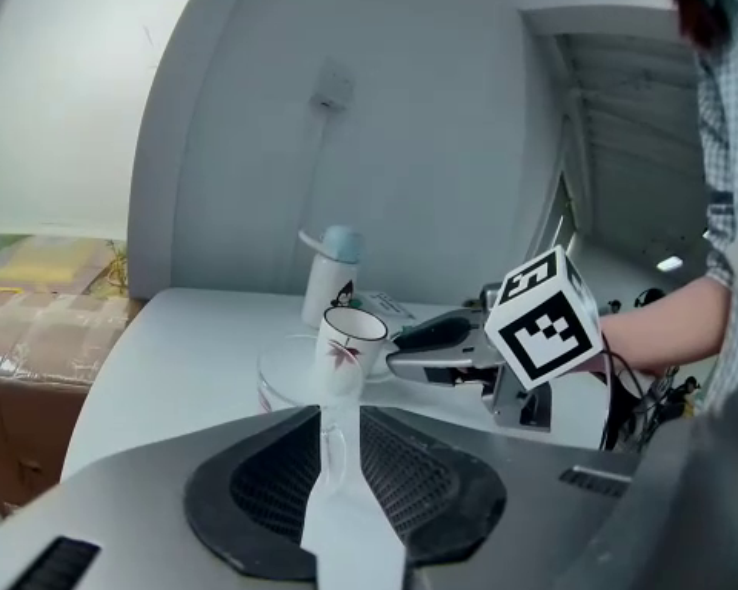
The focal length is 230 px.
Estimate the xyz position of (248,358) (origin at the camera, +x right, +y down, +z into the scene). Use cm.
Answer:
(-15.8, 8.5, 27.5)

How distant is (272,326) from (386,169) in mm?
523

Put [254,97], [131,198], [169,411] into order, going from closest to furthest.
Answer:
[169,411], [131,198], [254,97]

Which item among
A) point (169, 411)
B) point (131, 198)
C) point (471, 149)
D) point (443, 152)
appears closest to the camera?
point (169, 411)

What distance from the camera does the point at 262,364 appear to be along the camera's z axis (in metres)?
0.271

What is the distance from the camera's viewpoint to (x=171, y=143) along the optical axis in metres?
0.287

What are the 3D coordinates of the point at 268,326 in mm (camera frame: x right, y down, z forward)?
(-167, 53, 360)

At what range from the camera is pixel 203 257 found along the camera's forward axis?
1.381 feet

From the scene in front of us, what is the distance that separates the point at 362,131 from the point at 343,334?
0.541m

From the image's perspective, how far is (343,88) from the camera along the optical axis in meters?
0.435

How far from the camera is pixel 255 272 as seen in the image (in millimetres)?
508

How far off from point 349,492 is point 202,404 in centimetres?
16.6

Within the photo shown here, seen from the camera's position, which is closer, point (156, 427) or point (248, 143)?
point (156, 427)

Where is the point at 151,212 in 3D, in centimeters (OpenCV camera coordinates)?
(-40.3, -15.9, 31.2)

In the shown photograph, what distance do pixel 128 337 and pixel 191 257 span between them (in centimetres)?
24.6

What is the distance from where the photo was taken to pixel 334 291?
1.227ft

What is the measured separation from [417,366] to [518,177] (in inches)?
55.48

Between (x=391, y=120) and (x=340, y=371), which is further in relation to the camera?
(x=391, y=120)

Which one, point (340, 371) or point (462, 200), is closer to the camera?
point (340, 371)

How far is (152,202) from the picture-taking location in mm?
307

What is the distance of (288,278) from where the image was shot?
1.865 ft

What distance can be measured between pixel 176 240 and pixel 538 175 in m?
1.954

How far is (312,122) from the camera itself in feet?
1.456
